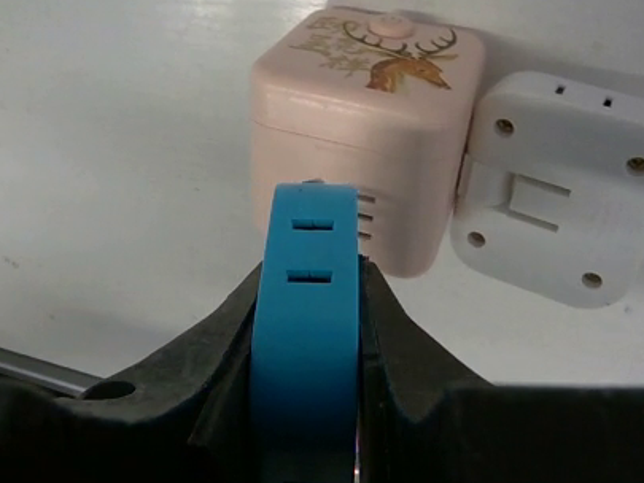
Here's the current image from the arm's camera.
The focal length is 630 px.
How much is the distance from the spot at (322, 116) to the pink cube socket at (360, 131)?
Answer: The distance from the spot at (322, 116) to the pink cube socket at (360, 131) is 1.0 centimetres.
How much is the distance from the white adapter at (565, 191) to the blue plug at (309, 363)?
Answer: The distance from the white adapter at (565, 191) to the blue plug at (309, 363) is 11.3 centimetres.
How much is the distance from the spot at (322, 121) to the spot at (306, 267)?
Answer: The distance from the spot at (322, 121) to the spot at (306, 267) is 5.8 centimetres.
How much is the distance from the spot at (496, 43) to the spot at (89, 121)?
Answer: The distance from the spot at (496, 43) to the spot at (89, 121) is 17.3 centimetres.
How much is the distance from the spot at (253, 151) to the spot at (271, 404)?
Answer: The distance from the spot at (253, 151) to the spot at (271, 404) is 11.1 centimetres.
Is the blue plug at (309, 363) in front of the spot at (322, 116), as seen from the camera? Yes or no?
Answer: Yes.
